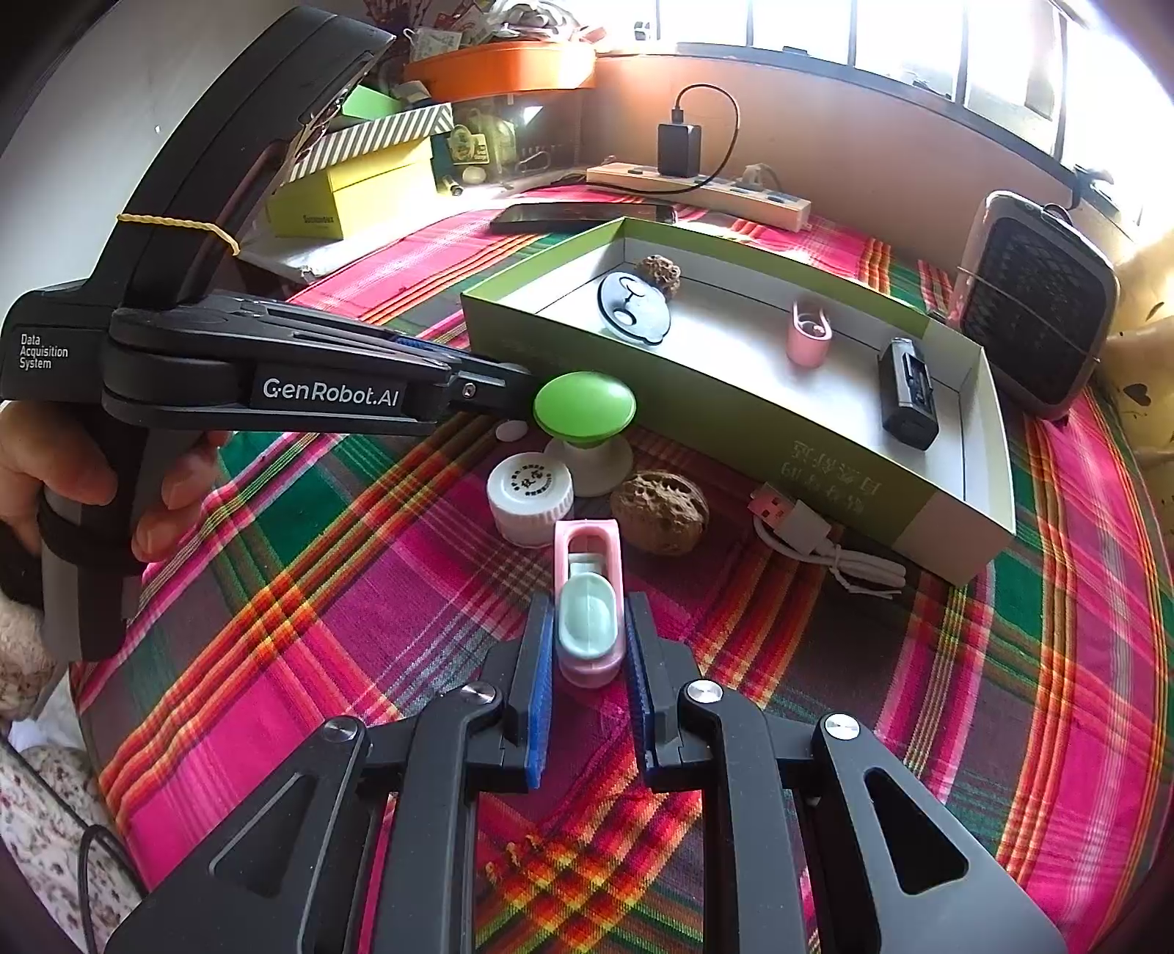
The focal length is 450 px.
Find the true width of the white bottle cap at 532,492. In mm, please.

26 millimetres

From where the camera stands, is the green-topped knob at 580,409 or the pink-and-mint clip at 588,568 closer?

the pink-and-mint clip

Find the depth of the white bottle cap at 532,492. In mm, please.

140 millimetres

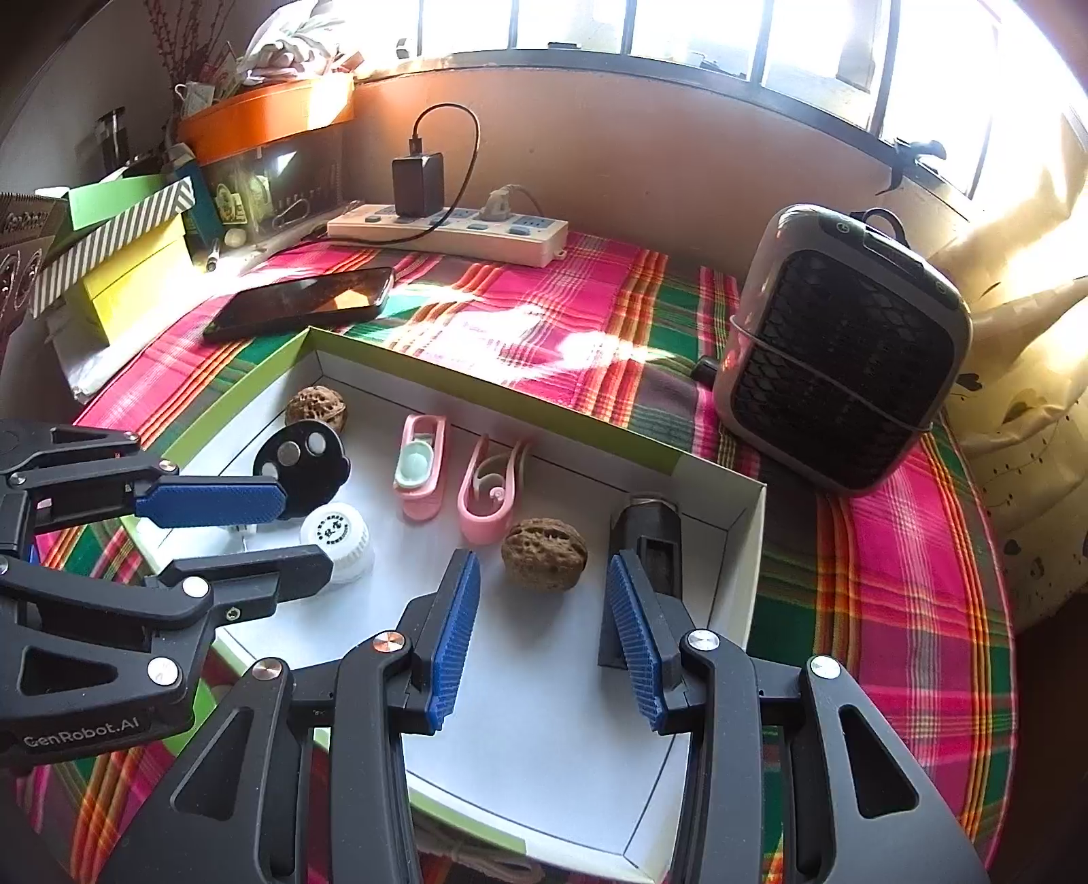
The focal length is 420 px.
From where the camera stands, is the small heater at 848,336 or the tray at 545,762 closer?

the tray

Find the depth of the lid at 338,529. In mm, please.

141 millimetres

